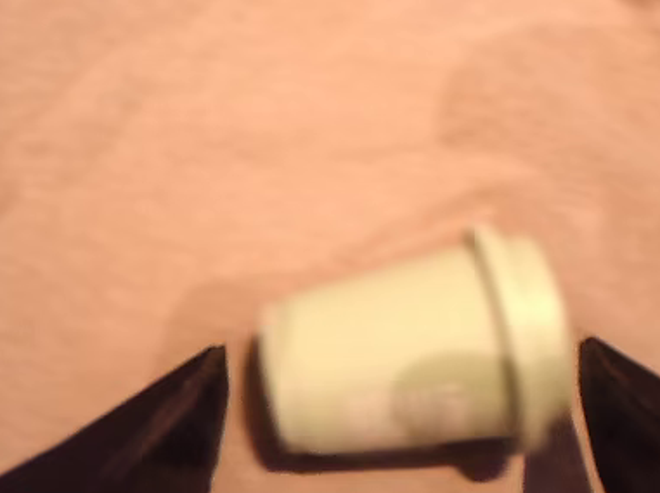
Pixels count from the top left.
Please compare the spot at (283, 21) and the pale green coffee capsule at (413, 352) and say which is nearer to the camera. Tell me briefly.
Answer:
The pale green coffee capsule at (413, 352) is nearer the lens.
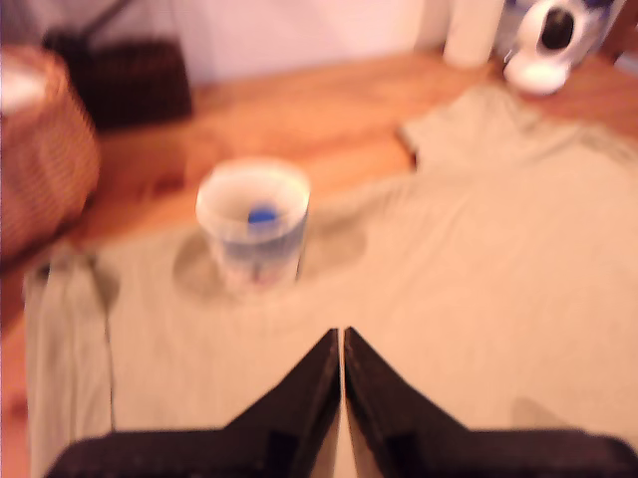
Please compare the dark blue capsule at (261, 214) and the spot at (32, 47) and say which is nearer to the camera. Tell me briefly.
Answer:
The dark blue capsule at (261, 214) is nearer the lens.
